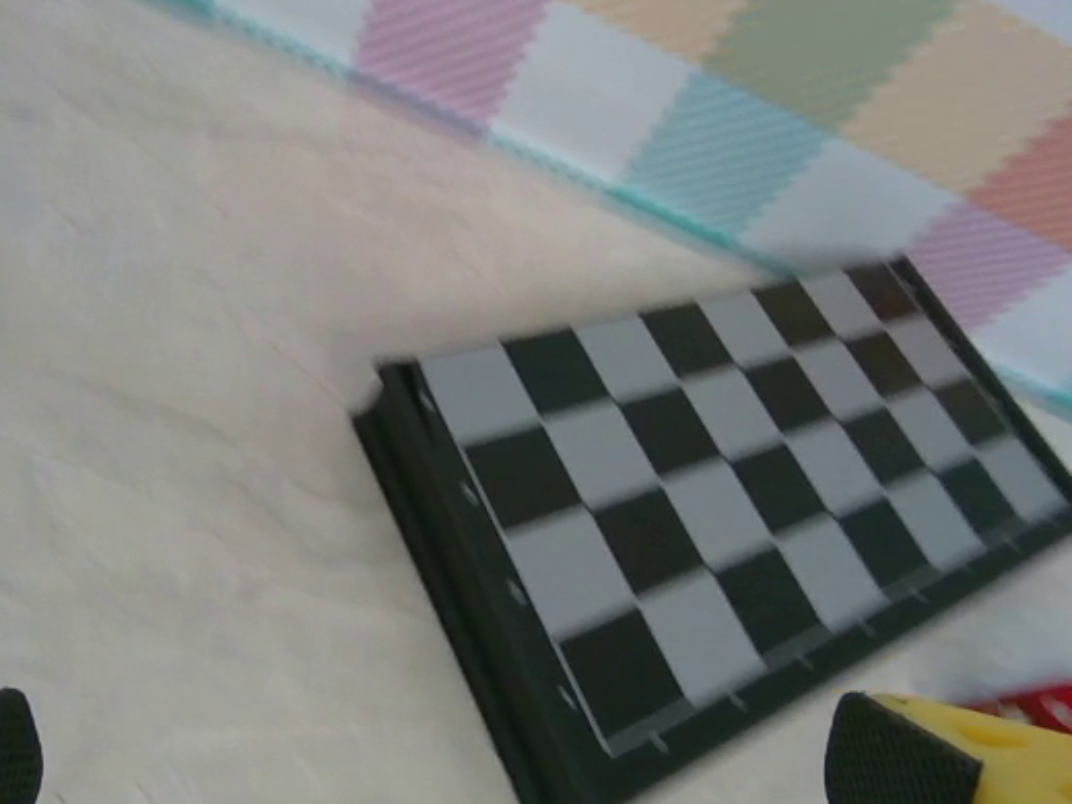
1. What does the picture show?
A folded black-and-grey chessboard lies on a pale, creased surface beside a pastel checked cloth, with gripper tips and a yellow object at the lower edge.
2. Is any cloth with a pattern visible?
Yes, a checked cloth.
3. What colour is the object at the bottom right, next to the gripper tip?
It is yellow.
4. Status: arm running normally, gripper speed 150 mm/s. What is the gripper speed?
The gripper speed is 150 mm/s.
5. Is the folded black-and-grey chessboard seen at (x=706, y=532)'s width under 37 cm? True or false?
true
